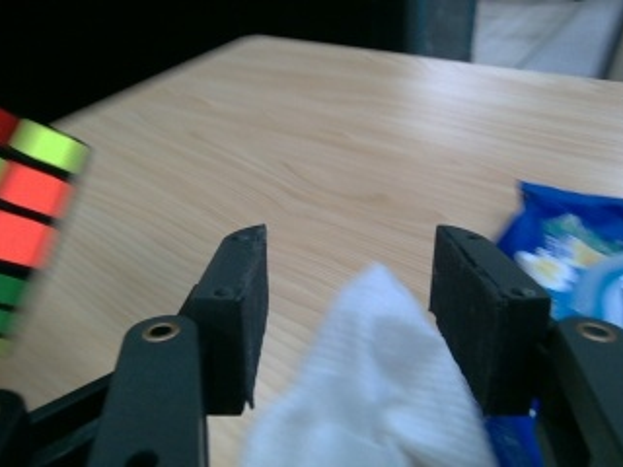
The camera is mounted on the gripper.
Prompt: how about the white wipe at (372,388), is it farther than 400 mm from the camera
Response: Nope

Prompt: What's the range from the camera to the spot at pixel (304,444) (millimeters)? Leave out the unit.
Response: 171

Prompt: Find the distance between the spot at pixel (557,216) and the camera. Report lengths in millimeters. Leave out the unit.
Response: 207

